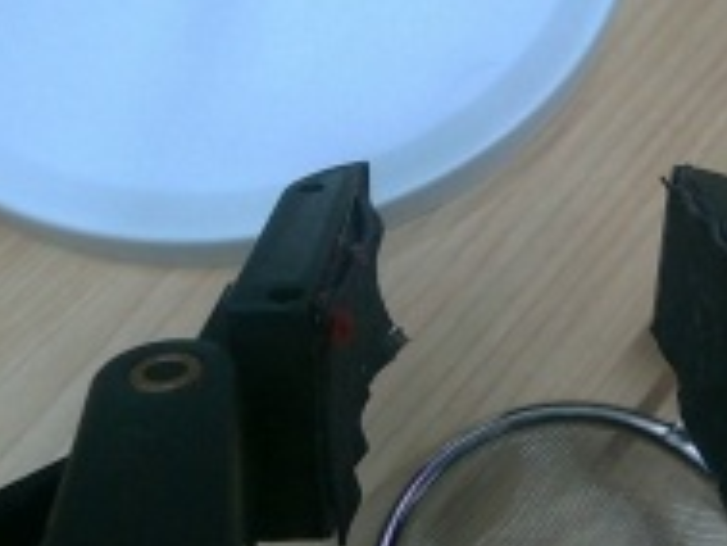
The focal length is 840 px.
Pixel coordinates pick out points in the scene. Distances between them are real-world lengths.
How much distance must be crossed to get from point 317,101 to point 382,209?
32mm

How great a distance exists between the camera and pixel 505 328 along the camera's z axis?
182 mm

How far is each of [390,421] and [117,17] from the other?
0.395 feet

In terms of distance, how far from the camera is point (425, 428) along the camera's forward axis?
17.6 cm

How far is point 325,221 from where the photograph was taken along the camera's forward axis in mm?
94

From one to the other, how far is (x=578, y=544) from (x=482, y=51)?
112 mm

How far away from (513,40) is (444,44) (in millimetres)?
17

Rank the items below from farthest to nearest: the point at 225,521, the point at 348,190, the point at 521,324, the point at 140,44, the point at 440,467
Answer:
the point at 140,44 → the point at 521,324 → the point at 440,467 → the point at 348,190 → the point at 225,521

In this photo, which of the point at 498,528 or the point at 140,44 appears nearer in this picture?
the point at 498,528

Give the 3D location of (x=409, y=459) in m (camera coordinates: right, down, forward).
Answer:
(0.010, 0.038, 0.174)

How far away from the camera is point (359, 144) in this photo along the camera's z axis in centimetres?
19.0

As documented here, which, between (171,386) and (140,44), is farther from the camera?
(140,44)

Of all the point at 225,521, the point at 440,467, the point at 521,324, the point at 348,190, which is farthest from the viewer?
the point at 521,324

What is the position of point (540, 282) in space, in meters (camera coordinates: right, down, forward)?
(0.040, 0.002, 0.184)

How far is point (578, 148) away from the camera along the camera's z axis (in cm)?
19.6

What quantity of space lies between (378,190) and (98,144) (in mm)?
66

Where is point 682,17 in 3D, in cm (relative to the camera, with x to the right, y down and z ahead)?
(8.3, -6.7, 20.7)

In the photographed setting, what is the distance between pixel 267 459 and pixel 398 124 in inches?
4.76

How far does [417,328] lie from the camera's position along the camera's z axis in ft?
0.602

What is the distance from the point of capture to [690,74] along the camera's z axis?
200 mm

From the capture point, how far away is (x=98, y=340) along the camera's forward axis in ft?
0.622

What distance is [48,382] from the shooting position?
0.187 meters

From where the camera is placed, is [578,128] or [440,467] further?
[578,128]
